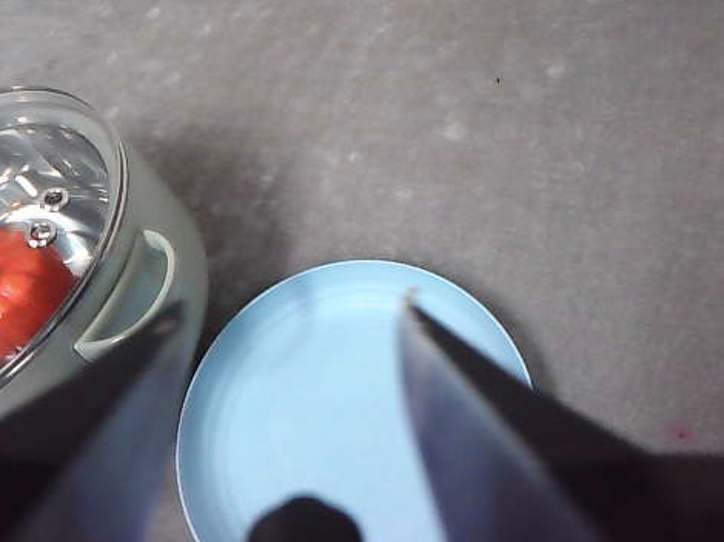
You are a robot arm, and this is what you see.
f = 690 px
Query: Toward the blue plate at (293, 410): must the lid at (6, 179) shift left or right in the frame?
1. right 2. left
Result: 1
Query: If the blue plate at (293, 410) is your reference, is the lid up or down in this image?
1. up 2. down
Result: 1
Query: Would advancing the gripper 11 cm along its pointing direction leave the fingertips short of the point level with the blue plate at (293, 410)?
1. Yes 2. No
Result: 1
